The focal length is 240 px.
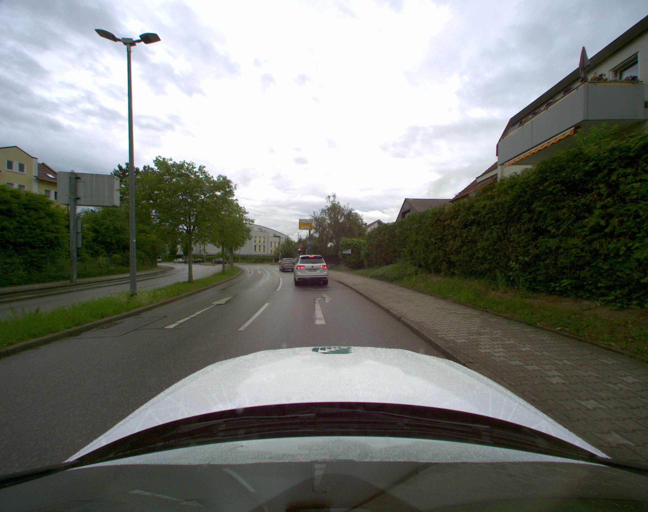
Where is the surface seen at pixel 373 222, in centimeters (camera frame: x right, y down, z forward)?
(1414, -990, 7683)

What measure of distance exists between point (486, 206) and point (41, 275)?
23.9 meters

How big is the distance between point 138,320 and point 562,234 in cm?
972

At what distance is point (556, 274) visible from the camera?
5022mm

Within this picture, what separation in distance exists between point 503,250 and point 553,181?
1861 millimetres

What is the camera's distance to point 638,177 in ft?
11.7

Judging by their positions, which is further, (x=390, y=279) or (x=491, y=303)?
(x=390, y=279)

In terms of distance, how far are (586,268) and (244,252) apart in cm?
8087

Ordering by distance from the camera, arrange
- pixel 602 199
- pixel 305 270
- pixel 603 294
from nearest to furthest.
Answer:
pixel 602 199 < pixel 603 294 < pixel 305 270

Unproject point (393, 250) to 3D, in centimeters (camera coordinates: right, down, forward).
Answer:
(419, -24, 1567)

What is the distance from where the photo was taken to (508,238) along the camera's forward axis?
6.06m

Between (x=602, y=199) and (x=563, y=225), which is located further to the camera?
(x=563, y=225)

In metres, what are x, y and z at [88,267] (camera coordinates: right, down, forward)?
(-19.83, 1.05, 20.05)

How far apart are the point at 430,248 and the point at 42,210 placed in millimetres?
23445

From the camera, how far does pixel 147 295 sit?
8.13 meters

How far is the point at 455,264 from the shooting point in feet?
28.0

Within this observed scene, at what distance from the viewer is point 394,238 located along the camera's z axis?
50.2ft

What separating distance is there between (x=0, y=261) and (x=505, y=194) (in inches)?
931

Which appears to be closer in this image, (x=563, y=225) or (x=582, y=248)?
(x=582, y=248)

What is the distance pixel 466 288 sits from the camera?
7.13 m

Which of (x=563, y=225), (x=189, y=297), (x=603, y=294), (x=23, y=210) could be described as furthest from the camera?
(x=23, y=210)

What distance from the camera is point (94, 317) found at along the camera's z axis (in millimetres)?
5910

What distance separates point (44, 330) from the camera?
4.83 metres
